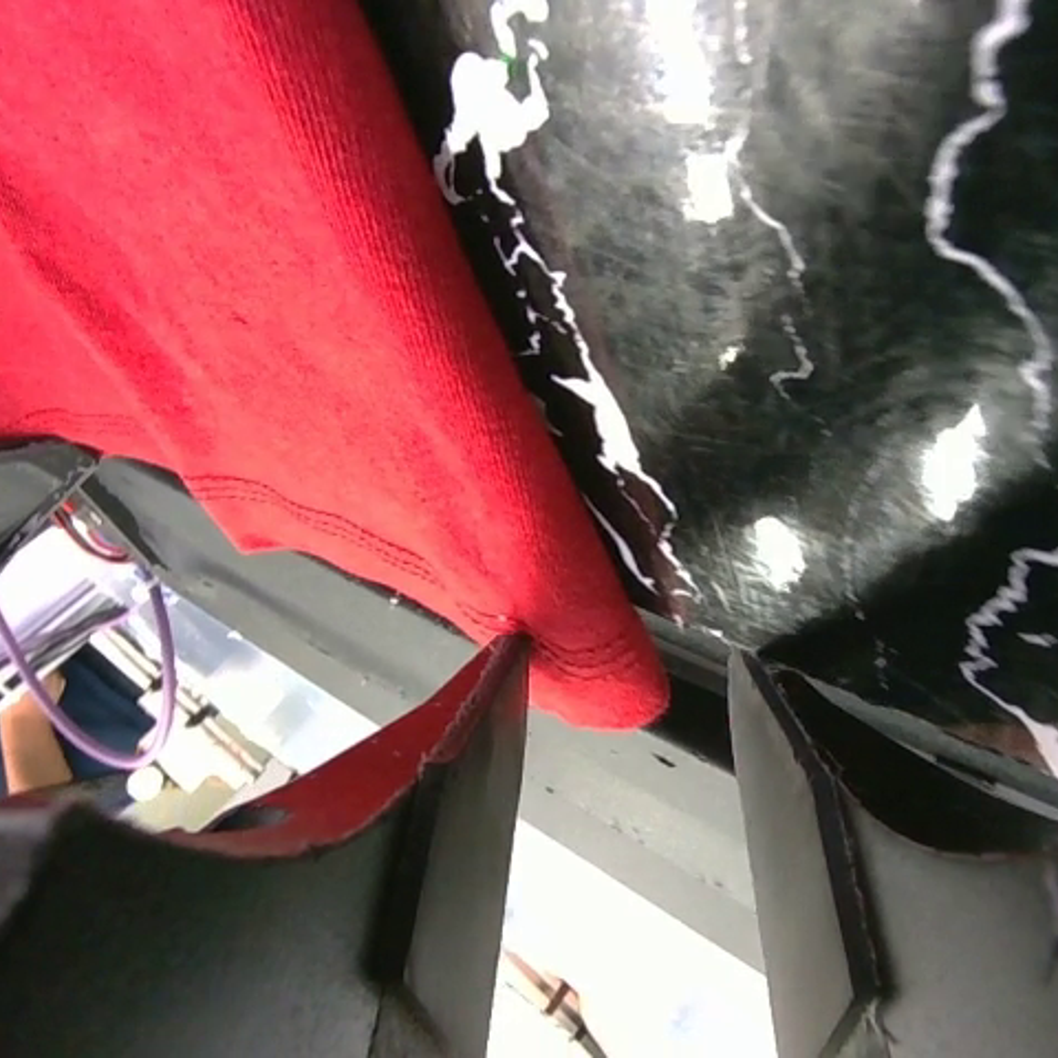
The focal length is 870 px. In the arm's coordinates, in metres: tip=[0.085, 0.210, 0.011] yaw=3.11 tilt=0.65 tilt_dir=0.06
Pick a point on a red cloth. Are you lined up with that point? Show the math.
Red cloth: pixel (195, 270)
Where the gripper would land, going straight down: (626, 650)
Error right in the image ≈ -0.079 m
Error up in the image ≈ 0.050 m
Image right, in the arm's axes = (cos(yaw), sin(yaw)) = (cos(3.11), sin(3.11)) = (-1.000, 0.032)
Image up, in the arm's axes = (-sin(yaw), cos(yaw)) = (-0.032, -1.000)
Move = error right × image right + error up × image up = -0.079 × (-1.000, 0.032) + 0.050 × (-0.032, -1.000) = (0.077, -0.053) m
New position = tip + move = (0.085, 0.210) + (0.077, -0.053) = (0.162, 0.157) m
Distance to move = √(0.077² + (-0.053)²) = 0.093 m
Lined up (within 0.02 m)? 0.093 ≥ 0.02, so no
